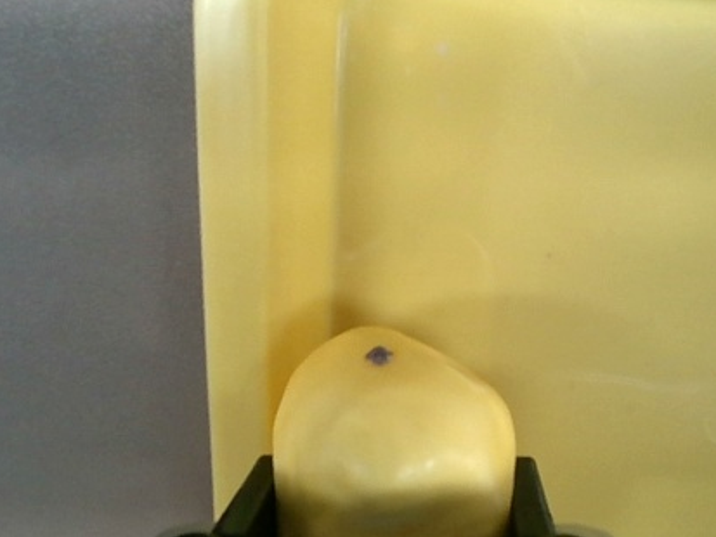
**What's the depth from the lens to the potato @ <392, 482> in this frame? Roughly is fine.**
Approx. 13 centimeters.

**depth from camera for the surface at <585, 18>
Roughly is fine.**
Approx. 15 centimeters.

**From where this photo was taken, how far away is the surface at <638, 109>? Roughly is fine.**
Approx. 16 centimeters.

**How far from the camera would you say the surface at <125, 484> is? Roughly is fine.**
Approx. 22 centimeters.

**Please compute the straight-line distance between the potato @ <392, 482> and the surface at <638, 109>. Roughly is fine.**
Approx. 10 centimeters.

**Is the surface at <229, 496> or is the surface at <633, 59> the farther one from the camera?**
The surface at <229, 496>.

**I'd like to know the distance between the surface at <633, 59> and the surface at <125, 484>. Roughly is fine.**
Approx. 19 centimeters.

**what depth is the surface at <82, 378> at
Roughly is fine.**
Approx. 20 centimeters.

